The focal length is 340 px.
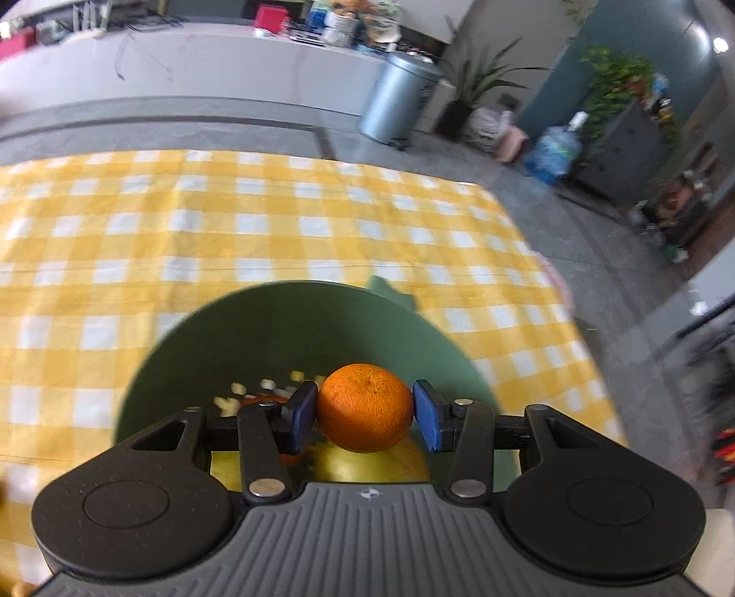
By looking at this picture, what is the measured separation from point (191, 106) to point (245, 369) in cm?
137.8

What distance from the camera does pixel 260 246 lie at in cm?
27.9

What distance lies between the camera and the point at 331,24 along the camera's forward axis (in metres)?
1.123

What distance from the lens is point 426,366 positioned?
199 millimetres

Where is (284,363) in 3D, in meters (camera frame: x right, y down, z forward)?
(-0.052, 0.035, 0.205)

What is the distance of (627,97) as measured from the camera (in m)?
1.490

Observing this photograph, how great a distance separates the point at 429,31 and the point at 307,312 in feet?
6.037

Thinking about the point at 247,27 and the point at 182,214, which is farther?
the point at 247,27

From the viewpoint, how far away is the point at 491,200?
502 mm

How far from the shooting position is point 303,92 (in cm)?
126.8

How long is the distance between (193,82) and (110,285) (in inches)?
52.94

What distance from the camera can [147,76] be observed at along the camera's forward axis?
92.8 cm

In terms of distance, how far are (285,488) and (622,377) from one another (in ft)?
4.978

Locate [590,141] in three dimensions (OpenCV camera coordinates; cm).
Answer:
(157.1, -117.2, 184.5)

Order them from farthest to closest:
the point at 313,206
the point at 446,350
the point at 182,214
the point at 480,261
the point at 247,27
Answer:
the point at 247,27 → the point at 480,261 → the point at 313,206 → the point at 182,214 → the point at 446,350

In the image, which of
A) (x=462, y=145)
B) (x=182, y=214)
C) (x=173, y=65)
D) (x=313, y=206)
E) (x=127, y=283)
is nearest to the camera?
(x=127, y=283)

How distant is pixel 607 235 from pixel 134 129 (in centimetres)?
282.1

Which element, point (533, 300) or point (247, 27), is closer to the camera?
point (533, 300)

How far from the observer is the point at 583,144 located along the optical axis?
1887mm

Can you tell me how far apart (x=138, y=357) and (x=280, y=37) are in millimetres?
1450

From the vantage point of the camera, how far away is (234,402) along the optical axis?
193mm

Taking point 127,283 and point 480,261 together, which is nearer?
point 127,283

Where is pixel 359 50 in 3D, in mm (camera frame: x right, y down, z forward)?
(-45, -1169, 1243)
